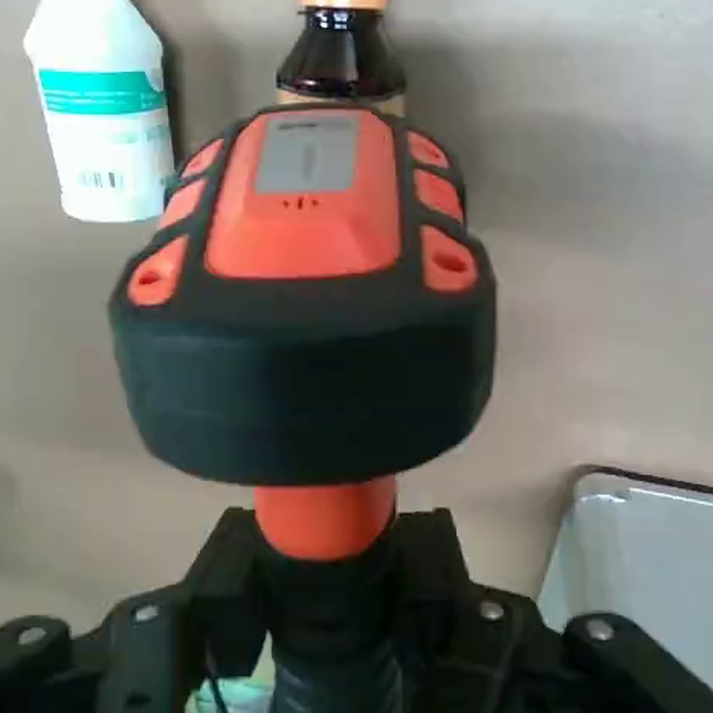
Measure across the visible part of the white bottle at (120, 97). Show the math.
Actual span ≈ 4.2 cm
Endpoints: (43, 105), (164, 93)
Span in pixels = √((164 - 43)² + (105 - 93)²) = 122 px
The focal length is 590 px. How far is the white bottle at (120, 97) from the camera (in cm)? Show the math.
Distance from the camera = focal length · actual span / span in pixels = 590 · 4.2 / 122 = 20.3 cm
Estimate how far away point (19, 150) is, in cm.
26.6
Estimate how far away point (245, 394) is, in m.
0.075
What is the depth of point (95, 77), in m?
0.201
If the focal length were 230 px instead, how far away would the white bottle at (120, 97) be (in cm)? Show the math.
Distance from the camera = focal length · actual span / span in pixels = 230 · 4.2 / 122 = 7.9 cm
